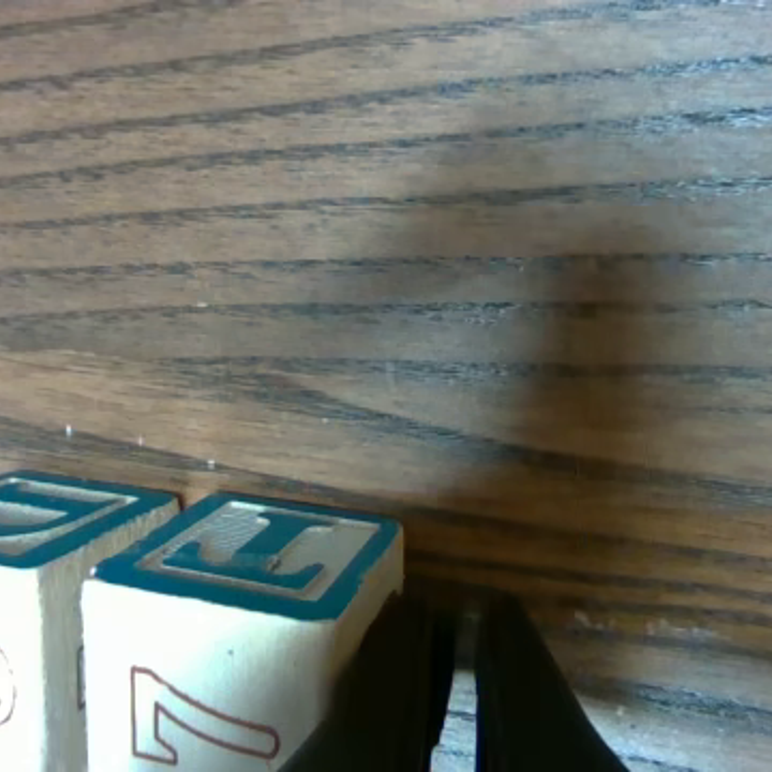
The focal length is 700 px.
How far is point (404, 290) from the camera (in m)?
0.09
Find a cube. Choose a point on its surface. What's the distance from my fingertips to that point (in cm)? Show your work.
Where the fingertips would meet: at (433, 633), depth ≈ 9.5 cm
Cube: at (230, 610), depth ≈ 7.3 cm
Forward = object depth - fingertip depth = 7.3 - 9.5 = -2.2 cm
Right of the fingertips ≈ -2.1 cm
Down from the fingertips ≈ -1.0 cm
Straight-line distance = sqrt(forward^2 + right^2 + down^2) = sqrt((-2.2)^2 + (-2.1)^2 + (-1.0)^2) = 3.2 cm
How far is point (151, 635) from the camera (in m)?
0.08
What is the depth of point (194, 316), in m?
0.10
